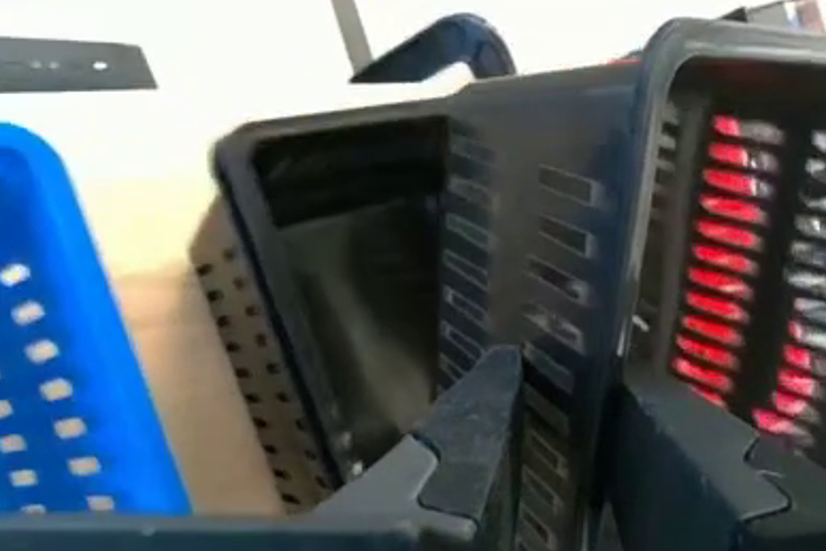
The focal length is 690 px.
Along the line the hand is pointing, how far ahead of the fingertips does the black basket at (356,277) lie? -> 10.6 cm.
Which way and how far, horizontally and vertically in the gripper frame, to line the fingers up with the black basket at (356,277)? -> Left 5.9 cm and down 2.4 cm.
